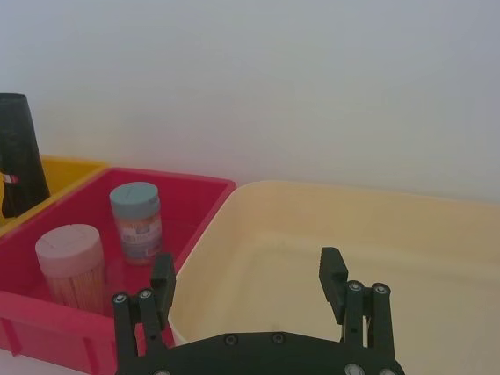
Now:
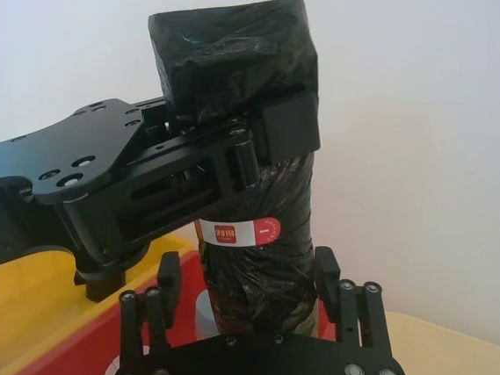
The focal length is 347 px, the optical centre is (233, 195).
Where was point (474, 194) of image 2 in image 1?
[315, 77]
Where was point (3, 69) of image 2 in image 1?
out of view
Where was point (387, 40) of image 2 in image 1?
out of view
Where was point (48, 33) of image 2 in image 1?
out of view
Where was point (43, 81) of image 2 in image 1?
out of view
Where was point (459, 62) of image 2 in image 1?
out of view
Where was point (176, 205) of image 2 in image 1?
moved
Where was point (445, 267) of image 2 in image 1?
[306, 141]
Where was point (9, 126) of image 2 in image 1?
out of view
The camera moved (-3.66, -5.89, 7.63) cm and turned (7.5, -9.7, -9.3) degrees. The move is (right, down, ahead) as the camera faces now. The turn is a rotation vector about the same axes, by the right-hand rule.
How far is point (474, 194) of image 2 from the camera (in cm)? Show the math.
Same point in image 1: (315, 77)
Lens distortion: small
With the camera's turn undone = (315, 77) rotated by (-7.5, 9.7, 9.3) degrees = (391, 140)
Parallax in x = 391 - 474 = -83 px
Pixels from centre = 391 - 233 = 158 px
Depth = (focal length * move right - pixels from centre * move ahead) / parallax = (347 * (-3.66) - 158 * 7.63) / (-83) = (-1270.02 - 1205.54) / (-83) = -2475.56 / (-83) = 29.8 cm
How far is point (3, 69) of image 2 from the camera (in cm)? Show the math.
Same point in image 1: out of view, so can't triangulate
Depth ≈ 57.1 cm
